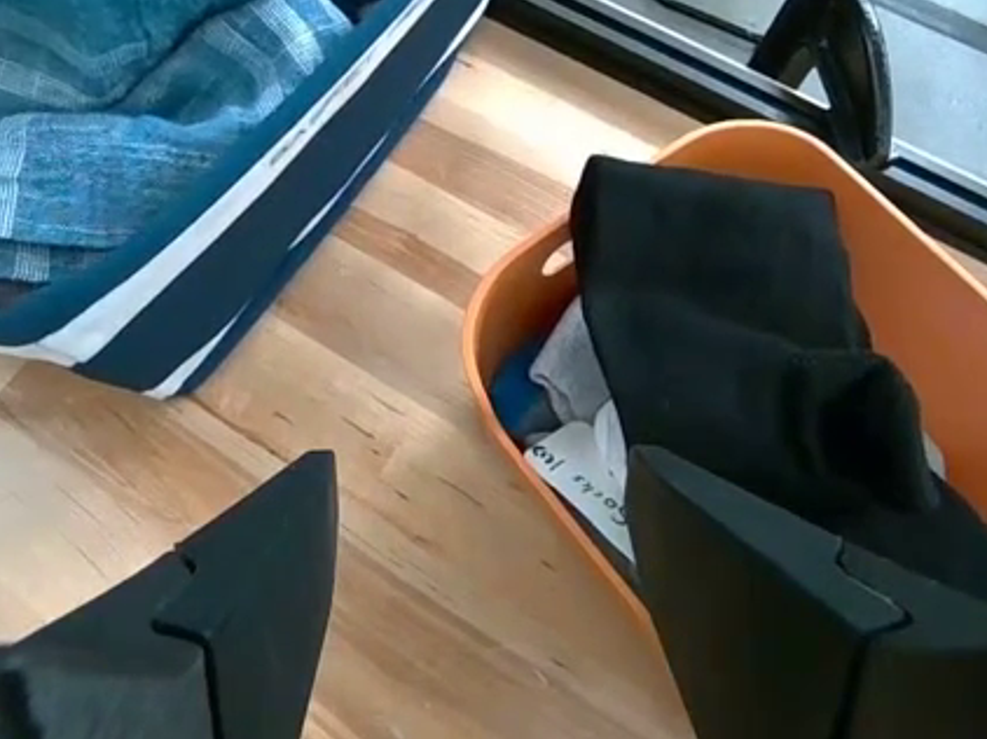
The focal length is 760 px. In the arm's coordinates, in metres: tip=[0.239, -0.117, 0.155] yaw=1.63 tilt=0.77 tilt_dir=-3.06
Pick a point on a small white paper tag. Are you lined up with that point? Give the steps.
Small white paper tag: pixel (564, 461)
Spot straight below the gripper: (462, 593)
Error right in the image ≈ 0.032 m
Error up in the image ≈ 0.036 m
Image right, in the arm's axes = (cos(yaw), sin(yaw)) = (cos(1.63), sin(1.63)) = (-0.059, 0.998)
Image up, in the arm's axes = (-sin(yaw), cos(yaw)) = (-0.998, -0.059)
Move = error right × image right + error up × image up = 0.032 × (-0.059, 0.998) + 0.036 × (-0.998, -0.059) = (-0.038, 0.030) m
Goal = tip + move = (0.239, -0.117) + (-0.038, 0.030) = (0.201, -0.087) m
Length of the move = √((-0.038)² + 0.030²) = 0.048 m
Lined up (within 0.02 m)? 0.048 ≥ 0.02, so no
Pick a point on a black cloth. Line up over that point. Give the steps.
Black cloth: pixel (751, 384)
Spot straight below the gripper: (462, 593)
Error right in the image ≈ 0.077 m
Error up in the image ≈ 0.046 m
Image right, in the arm's axes = (cos(yaw), sin(yaw)) = (cos(1.63), sin(1.63)) = (-0.059, 0.998)
Image up, in the arm's axes = (-sin(yaw), cos(yaw)) = (-0.998, -0.059)
Move = error right × image right + error up × image up = 0.077 × (-0.059, 0.998) + 0.046 × (-0.998, -0.059) = (-0.050, 0.074) m
Goal = tip + move = (0.239, -0.117) + (-0.050, 0.074) = (0.189, -0.043) m
Length of the move = √((-0.050)² + 0.074²) = 0.089 m
Lined up to begin with (within 0.02 m)? 0.089 ≥ 0.02, so no
